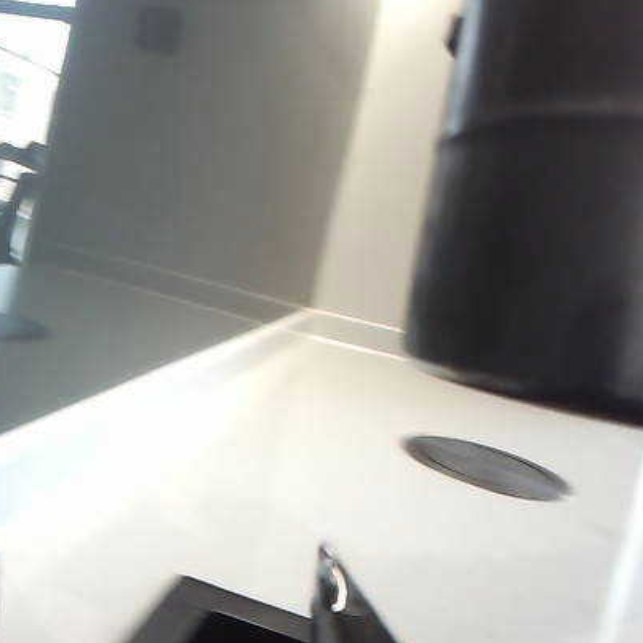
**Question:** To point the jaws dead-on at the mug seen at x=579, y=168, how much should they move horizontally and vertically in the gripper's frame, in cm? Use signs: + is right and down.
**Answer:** (+6.6, -3.8)

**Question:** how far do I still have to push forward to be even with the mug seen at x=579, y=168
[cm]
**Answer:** 4.7

